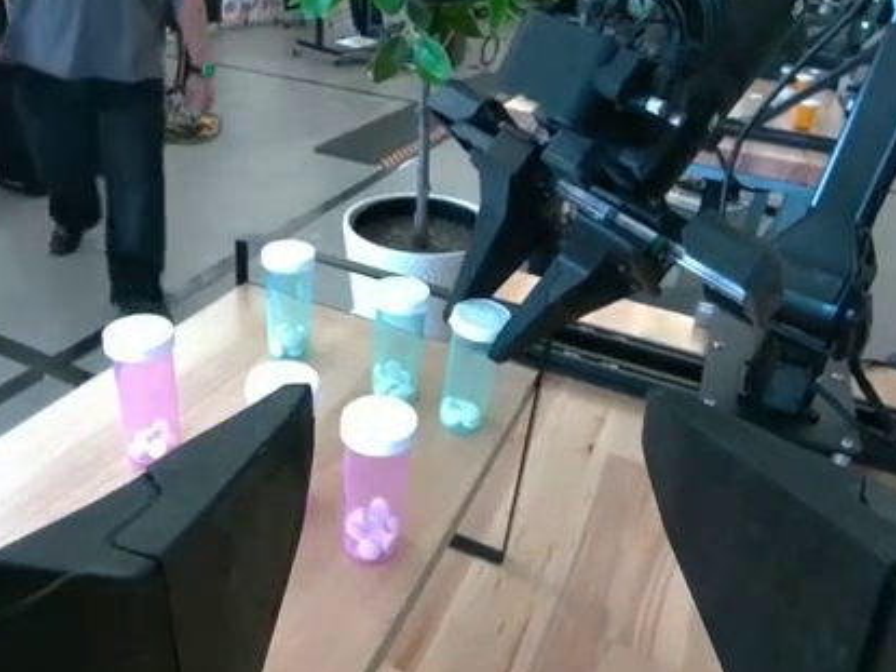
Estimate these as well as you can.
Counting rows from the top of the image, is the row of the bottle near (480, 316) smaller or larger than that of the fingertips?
smaller

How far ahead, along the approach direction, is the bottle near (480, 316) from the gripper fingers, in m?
0.202 m

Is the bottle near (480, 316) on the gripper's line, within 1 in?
no

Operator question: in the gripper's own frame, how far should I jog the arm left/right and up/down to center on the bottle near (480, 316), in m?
right: 0.012 m; down: 0.061 m

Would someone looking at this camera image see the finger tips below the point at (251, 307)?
yes

